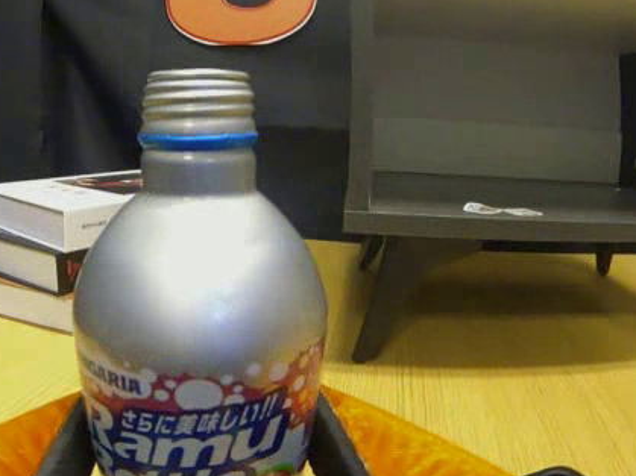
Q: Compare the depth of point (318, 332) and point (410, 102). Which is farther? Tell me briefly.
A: Point (410, 102).
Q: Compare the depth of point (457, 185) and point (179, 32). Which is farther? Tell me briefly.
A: Point (179, 32).
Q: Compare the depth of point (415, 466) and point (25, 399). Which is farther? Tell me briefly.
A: Point (25, 399).
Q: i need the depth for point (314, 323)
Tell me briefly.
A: 0.103 m, roughly.
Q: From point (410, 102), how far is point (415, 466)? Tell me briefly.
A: Approximately 0.492 m.
